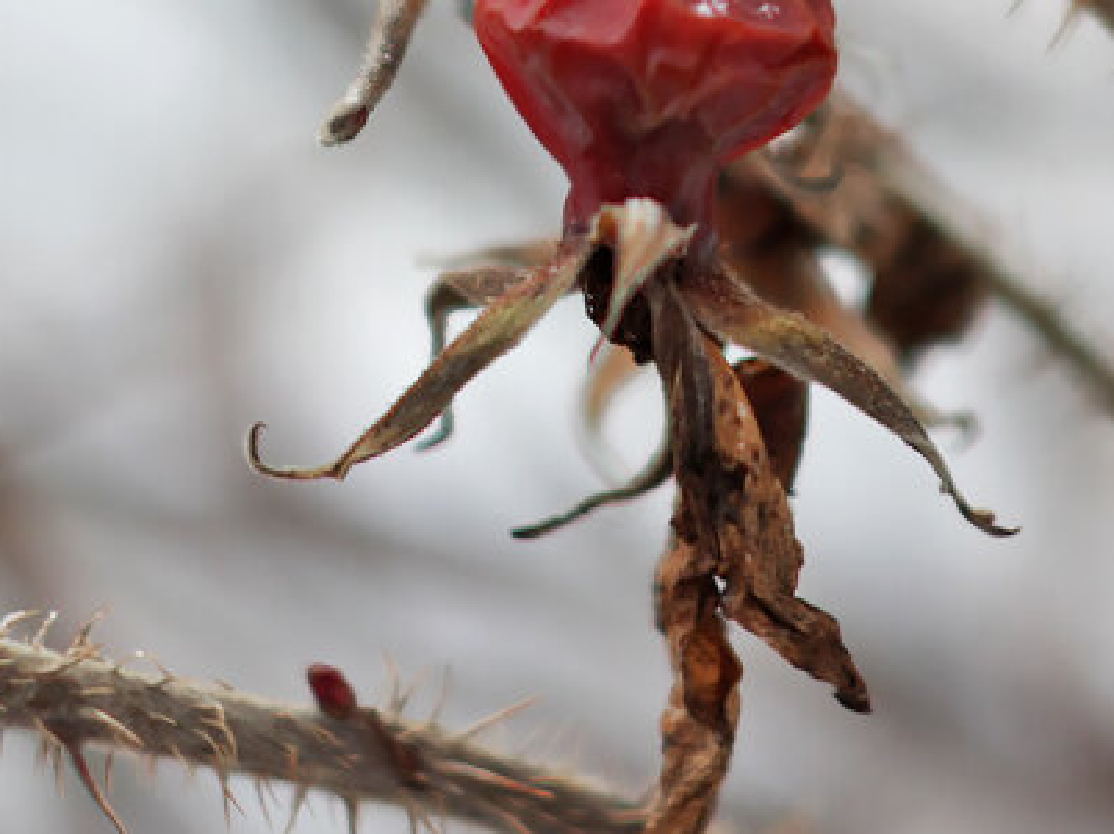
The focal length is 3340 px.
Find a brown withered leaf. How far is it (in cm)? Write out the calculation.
Location: (744, 511)
Opposite edges: (660, 303), (852, 713)
Size in pixels = sqrt((852 - 660)^2 + (713 - 303)^2) = 453 px
Physical size ≈ 1.7 cm
Depth = focal length * physical size / size in pixels = 3340 * 1.7 / 453 = 12.5 cm
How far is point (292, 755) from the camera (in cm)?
12.8
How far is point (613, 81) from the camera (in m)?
0.128
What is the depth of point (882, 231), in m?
0.151
